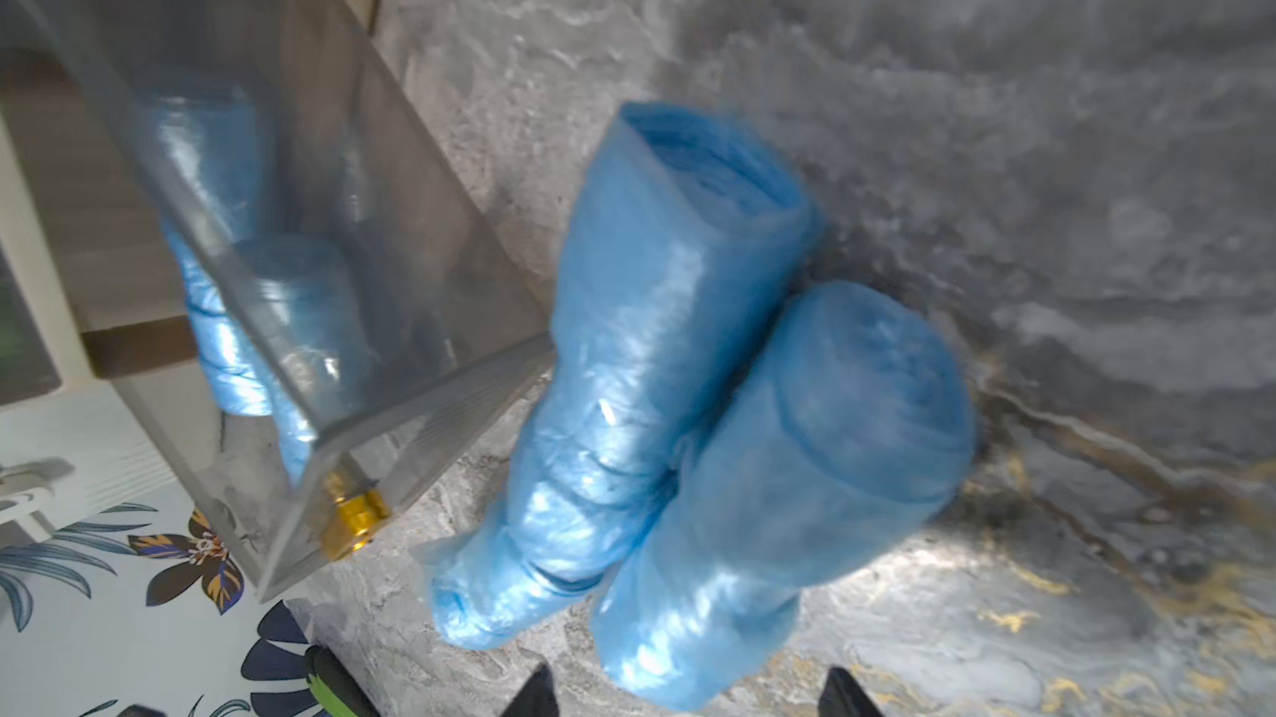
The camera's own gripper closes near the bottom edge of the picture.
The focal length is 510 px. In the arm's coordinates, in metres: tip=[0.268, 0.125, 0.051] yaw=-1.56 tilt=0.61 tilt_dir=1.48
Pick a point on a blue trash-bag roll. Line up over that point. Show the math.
Blue trash-bag roll: pixel (833, 456)
Spot straight below the gripper: (729, 657)
Gap right in the picture ≈ 0.018 m
Gap up in the picture ≈ 0.051 m
Picture right, in the arm's axes = (cos(yaw), sin(yaw)) = (cos(-1.56), sin(-1.56)) = (0.011, -1.000)
Picture up, in the arm's axes = (-sin(yaw), cos(yaw)) = (1.000, 0.011)
Move = gap right × picture right + gap up × picture up = 0.018 × (0.011, -1.000) + 0.051 × (1.000, 0.011) = (0.051, -0.017) m
Goal = tip + move = (0.268, 0.125) + (0.051, -0.017) = (0.319, 0.108) m
Distance to move = √(0.051² + (-0.017)²) = 0.054 m
Lined up to begin with (within 0.02 m)? 0.054 ≥ 0.02, so no
